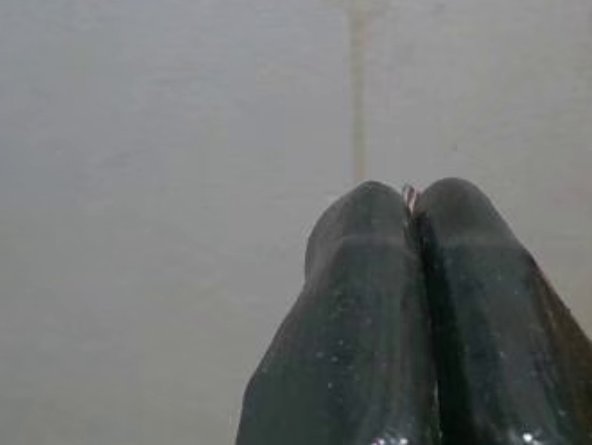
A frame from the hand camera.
Q1. distance from camera to the spot at x=494, y=40, in cm? Tell me briefly.
A1. The depth of the spot at x=494, y=40 is 52.8 centimetres.

Q2. Using depth, how far is the spot at x=78, y=83 from the spot at x=497, y=60, in cm? Answer in a sentence.
A2. The straight-line distance between the spot at x=78, y=83 and the spot at x=497, y=60 is 35.8 centimetres.

Q3. Estimate depth: the spot at x=78, y=83. Report lengths in cm. Answer in a sentence.
A3. Measured from the camera, the spot at x=78, y=83 is 63.1 centimetres away.

Q4. I'd like the distance from the camera to the spot at x=548, y=189. Report lengths in cm. Answer in a sentence.
A4. The spot at x=548, y=189 lies at roughly 57.5 centimetres from the camera.

Q5. What's the range from the camera to the spot at x=112, y=207, in cm? Answer in a sentence.
A5. The camera is separated from the spot at x=112, y=207 by 68.7 centimetres.

Q6. What distance is the spot at x=487, y=375 from the camera at, in cm? Answer in a sentence.
A6. The distance from the camera to the spot at x=487, y=375 is 6.1 centimetres.

Q7. how far between the spot at x=112, y=207 and the spot at x=548, y=189
Report lengths in cm. Answer in a sentence.
A7. A straight line from the spot at x=112, y=207 to the spot at x=548, y=189 would be 39.5 centimetres long.

